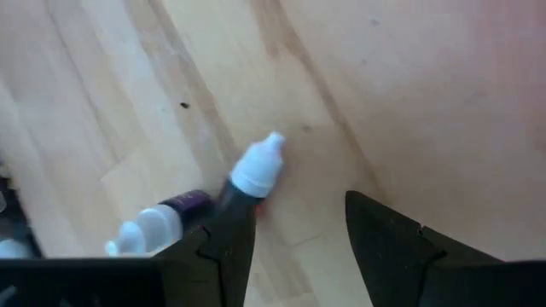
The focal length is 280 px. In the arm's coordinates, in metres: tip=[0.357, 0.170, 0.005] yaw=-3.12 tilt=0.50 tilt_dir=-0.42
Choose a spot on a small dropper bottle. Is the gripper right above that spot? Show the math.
Small dropper bottle: pixel (247, 178)
Going straight down, the gripper lands at: (305, 198)
Offset right in the image ≈ -0.018 m
Offset up in the image ≈ 0.009 m
Image right, in the arm's axes = (cos(yaw), sin(yaw)) = (cos(-3.12), sin(-3.12)) = (-1.000, -0.022)
Image up, in the arm's axes = (-sin(yaw), cos(yaw)) = (0.022, -1.000)
Move = offset right × image right + offset up × image up = -0.018 × (-1.000, -0.022) + 0.009 × (0.022, -1.000) = (0.018, -0.009) m
Goal = tip + move = (0.357, 0.170) + (0.018, -0.009) = (0.375, 0.161) m
Length of the move = √(0.018² + (-0.009)²) = 0.02012 m
Lined up (within 0.02 m)? 0.02012 ≥ 0.02, so no
